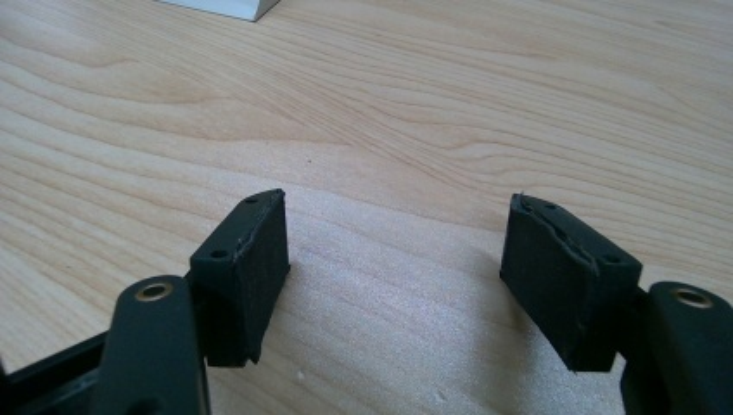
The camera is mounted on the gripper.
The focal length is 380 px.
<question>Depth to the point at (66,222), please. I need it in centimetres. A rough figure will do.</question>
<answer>Approx. 11 cm</answer>
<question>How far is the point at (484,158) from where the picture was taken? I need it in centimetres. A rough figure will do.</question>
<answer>Approx. 13 cm</answer>
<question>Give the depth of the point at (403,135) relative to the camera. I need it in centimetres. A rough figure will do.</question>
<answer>Approx. 14 cm</answer>
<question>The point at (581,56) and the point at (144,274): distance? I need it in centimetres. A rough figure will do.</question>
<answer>Approx. 20 cm</answer>
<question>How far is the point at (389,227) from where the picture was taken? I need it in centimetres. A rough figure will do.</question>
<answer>Approx. 11 cm</answer>
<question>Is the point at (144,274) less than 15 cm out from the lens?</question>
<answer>Yes</answer>
